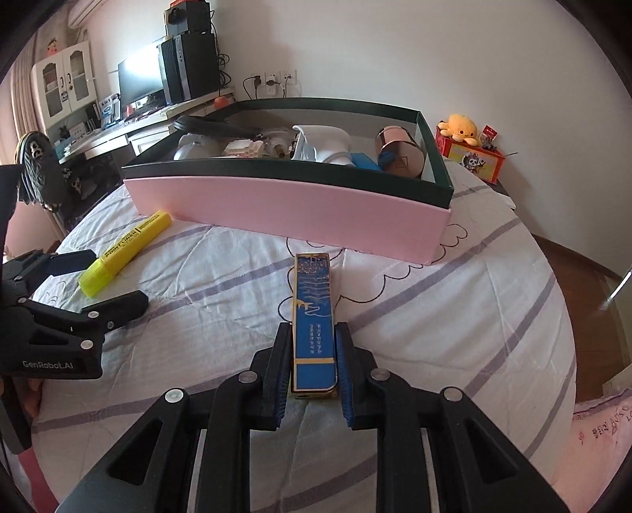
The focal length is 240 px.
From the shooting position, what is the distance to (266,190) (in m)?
0.146

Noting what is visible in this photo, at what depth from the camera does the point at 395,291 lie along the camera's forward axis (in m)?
0.136

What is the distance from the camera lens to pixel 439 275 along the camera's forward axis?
0.469 ft

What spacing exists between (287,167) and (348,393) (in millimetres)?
120

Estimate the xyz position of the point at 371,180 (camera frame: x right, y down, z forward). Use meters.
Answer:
(0.033, -0.049, 0.124)

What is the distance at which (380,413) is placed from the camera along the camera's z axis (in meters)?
0.062

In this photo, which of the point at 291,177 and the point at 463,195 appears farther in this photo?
the point at 463,195

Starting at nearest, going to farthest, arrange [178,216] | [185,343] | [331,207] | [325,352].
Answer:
[325,352]
[185,343]
[331,207]
[178,216]

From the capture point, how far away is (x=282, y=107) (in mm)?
303

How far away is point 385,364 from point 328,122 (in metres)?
0.324

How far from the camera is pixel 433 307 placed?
12.7 cm

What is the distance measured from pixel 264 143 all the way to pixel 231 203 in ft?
0.387

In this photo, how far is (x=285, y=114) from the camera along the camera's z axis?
0.310 meters

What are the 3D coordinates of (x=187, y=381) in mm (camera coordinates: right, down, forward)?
(-63, 57, 104)

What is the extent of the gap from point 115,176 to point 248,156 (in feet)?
5.997

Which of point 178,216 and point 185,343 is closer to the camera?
point 185,343

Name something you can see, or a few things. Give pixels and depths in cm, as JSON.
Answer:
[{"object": "pink storage box", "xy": [292, 206], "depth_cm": 15.1}]

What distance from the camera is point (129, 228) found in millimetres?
191
